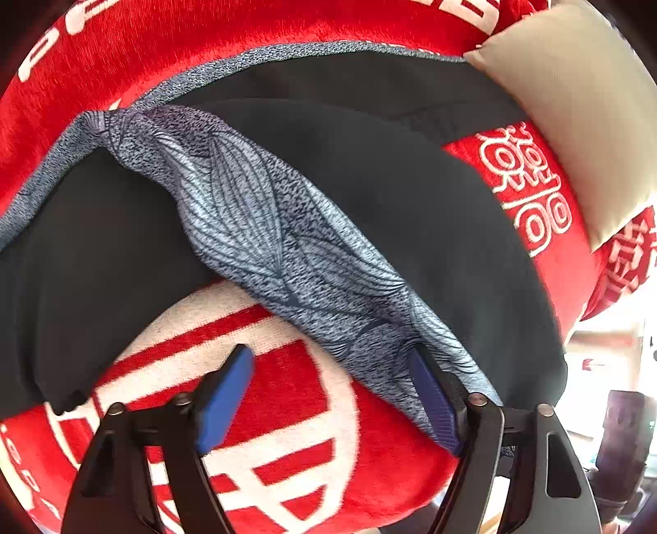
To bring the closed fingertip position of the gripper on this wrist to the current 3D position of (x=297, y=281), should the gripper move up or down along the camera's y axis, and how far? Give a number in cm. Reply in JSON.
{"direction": "up", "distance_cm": 3.4}

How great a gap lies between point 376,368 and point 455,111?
224mm

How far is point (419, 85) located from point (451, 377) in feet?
0.77

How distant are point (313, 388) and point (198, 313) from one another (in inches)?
2.75

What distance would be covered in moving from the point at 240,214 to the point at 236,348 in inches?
2.29

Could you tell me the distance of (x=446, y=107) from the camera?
0.568 feet

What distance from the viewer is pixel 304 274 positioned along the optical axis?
109mm

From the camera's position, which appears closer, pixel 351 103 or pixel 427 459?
pixel 427 459

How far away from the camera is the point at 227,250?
0.339 ft

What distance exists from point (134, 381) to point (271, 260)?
106 mm

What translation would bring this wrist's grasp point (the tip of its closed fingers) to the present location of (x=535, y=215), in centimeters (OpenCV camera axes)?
(18.3, -9.2, 3.8)

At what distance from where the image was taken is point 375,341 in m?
0.12

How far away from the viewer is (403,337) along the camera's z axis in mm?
114

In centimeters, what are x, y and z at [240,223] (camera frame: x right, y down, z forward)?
(-3.9, -2.4, 10.2)

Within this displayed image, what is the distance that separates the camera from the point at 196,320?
11.7 cm

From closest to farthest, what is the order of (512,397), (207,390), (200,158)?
(207,390), (200,158), (512,397)

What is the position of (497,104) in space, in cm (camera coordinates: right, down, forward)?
(19.3, -20.4, 19.5)

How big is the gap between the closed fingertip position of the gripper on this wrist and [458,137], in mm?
186

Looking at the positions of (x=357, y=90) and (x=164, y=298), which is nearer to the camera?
(x=164, y=298)

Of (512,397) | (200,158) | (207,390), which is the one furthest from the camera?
(512,397)

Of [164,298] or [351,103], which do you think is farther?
[351,103]

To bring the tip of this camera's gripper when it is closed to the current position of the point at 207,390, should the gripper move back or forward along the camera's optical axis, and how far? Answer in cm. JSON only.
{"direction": "back", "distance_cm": 5.4}

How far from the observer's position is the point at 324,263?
0.350 feet

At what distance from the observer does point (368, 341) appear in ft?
0.38

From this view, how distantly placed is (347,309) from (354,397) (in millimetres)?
49

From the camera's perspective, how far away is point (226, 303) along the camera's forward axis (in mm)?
122

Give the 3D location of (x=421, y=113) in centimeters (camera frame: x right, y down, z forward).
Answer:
(7.4, -13.6, 16.5)
